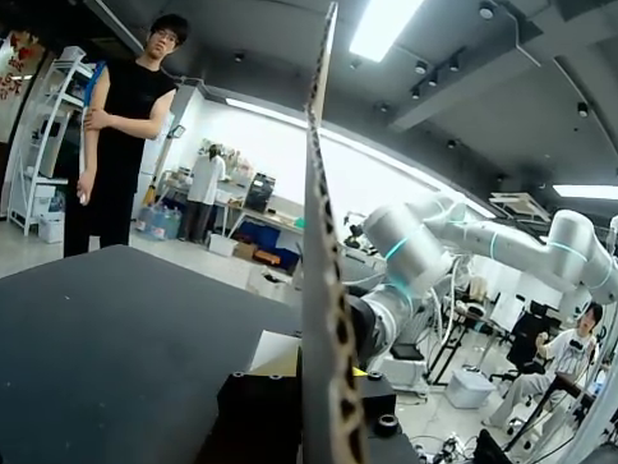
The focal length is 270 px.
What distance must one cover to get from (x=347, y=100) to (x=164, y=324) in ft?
15.904

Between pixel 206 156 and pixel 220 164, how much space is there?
0.872ft

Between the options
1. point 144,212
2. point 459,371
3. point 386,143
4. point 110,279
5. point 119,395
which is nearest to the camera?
point 119,395

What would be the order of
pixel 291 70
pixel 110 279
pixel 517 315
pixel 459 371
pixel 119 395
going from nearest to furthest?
pixel 119 395 < pixel 110 279 < pixel 459 371 < pixel 517 315 < pixel 291 70

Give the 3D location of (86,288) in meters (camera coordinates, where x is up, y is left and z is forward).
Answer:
(-0.094, 0.409, 0.361)

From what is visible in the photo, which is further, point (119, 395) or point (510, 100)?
point (510, 100)

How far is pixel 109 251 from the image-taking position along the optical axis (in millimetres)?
569

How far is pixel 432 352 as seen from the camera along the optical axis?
259.9 cm

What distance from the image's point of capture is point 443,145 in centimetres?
457.5

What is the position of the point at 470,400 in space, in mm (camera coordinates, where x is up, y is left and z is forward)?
(-1373, -1356, 1616)

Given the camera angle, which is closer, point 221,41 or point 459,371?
point 459,371

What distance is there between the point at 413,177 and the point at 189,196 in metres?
4.127

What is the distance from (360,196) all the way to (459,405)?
12.923 ft

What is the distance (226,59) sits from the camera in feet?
13.490

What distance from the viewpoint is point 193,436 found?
19.9cm

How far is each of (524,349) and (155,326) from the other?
133.78 inches

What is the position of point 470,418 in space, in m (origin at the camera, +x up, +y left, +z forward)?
(-1.467, -1.311, 1.483)

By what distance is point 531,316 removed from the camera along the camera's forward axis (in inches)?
94.27

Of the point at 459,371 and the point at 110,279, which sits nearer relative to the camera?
the point at 110,279

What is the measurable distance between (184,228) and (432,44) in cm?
419.9

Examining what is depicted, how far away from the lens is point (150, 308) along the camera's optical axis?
0.415 m

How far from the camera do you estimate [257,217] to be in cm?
435.8

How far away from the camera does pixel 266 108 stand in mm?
4569
